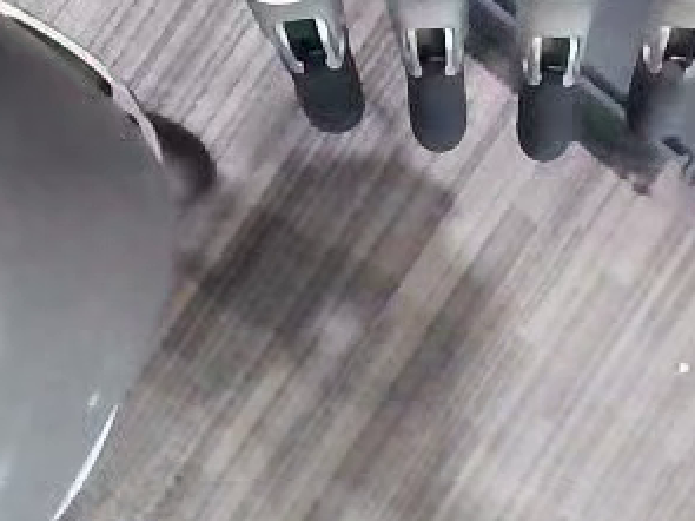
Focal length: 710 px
Say whether the surface at (448, 128) is located less than 9.7 centimeters from the camera that shot this. Return a boolean.
False
Say whether the surface at (453, 317) is located less than 30 centimeters from the camera that shot this. Return a boolean.
False
Say whether the surface at (486, 406) is located less than 100 centimeters from the camera that shot this. Return a boolean.
True
Say whether the surface at (460, 201) is located less than 100 centimeters from the camera that shot this. Return a boolean.
True
Say whether the surface at (302, 248) is located less than 80 centimeters from the camera that shot this. Return a boolean.
True
Say whether the surface at (432, 361) is located less than 88 centimeters from the camera that shot this. Return a boolean.
True
